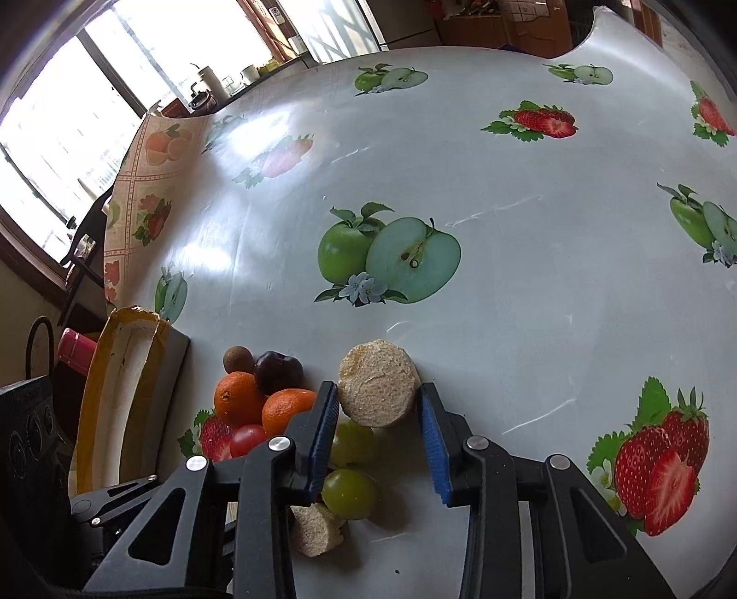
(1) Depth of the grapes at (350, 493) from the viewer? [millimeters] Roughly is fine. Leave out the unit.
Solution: 102
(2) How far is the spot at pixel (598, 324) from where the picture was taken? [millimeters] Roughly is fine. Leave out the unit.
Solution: 107
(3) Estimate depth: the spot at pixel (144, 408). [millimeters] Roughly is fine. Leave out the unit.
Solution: 170
